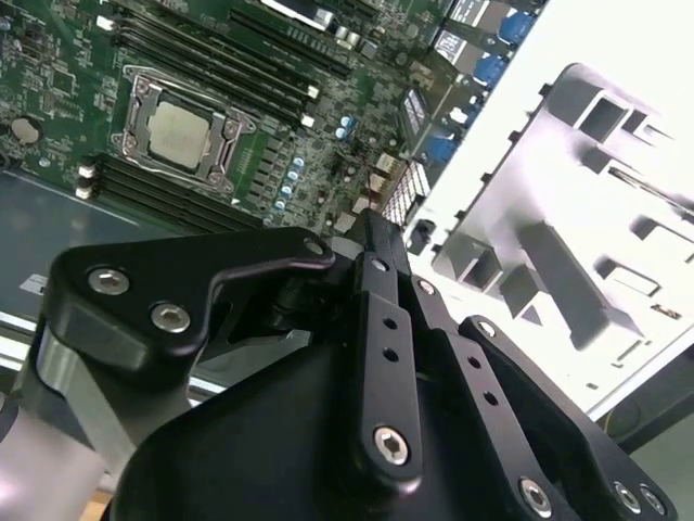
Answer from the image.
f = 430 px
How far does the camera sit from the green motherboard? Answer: It's roughly 321mm from the lens.
